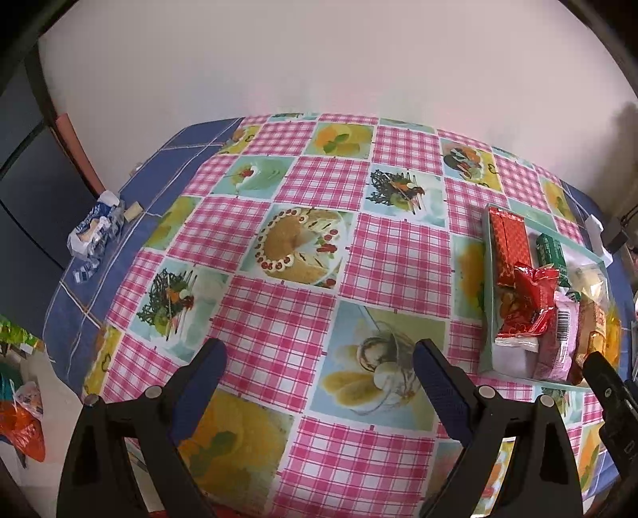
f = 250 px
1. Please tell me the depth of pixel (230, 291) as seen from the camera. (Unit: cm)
26.9
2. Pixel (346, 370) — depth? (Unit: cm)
21.4
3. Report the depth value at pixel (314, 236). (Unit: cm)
30.0
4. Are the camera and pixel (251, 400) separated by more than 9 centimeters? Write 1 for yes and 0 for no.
1
